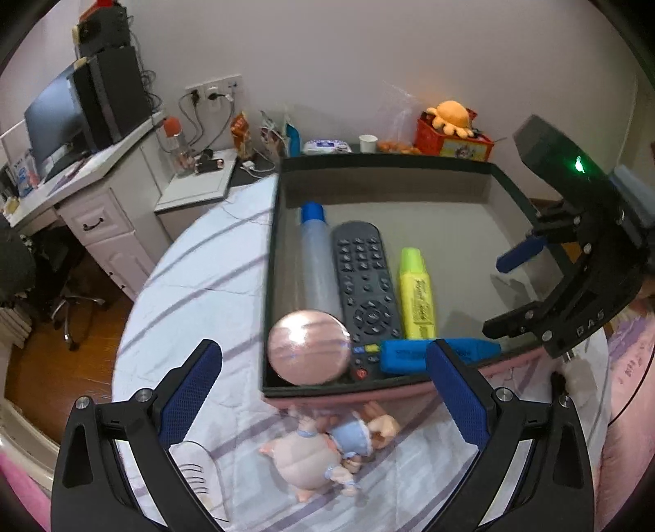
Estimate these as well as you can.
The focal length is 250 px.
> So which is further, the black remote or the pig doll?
the black remote
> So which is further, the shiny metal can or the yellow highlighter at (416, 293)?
the yellow highlighter
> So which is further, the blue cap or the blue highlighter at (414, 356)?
the blue cap
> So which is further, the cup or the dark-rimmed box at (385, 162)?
the cup
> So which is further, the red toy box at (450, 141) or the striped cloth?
the red toy box
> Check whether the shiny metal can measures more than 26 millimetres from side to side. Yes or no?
yes
